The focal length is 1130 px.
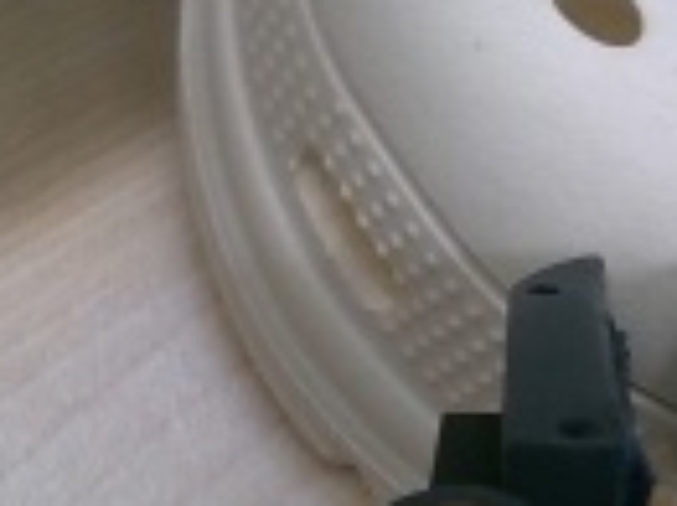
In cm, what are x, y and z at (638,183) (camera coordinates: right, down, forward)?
(2.9, -0.7, 10.6)

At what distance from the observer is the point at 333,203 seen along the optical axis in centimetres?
12.1

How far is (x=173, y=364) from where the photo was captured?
0.151 m

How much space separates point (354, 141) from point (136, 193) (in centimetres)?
5.2

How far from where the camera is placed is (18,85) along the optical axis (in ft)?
0.540

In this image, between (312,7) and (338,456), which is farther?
(338,456)

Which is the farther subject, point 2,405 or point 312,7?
point 2,405

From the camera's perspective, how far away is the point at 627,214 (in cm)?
10.4

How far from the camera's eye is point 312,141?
122 millimetres

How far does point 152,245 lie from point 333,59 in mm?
49

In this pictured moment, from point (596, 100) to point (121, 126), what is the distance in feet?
0.249

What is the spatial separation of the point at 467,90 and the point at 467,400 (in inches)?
1.19

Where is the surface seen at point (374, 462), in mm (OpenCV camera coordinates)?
(5, 25, 132)

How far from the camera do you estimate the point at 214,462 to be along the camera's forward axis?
0.146 meters

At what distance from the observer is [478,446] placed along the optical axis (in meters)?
0.085

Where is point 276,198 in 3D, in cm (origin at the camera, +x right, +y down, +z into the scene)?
(-0.6, -0.6, 12.5)

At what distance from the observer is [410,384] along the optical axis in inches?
4.51

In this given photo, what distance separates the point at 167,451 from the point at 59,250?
1.21 inches

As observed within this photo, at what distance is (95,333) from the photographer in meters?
0.152
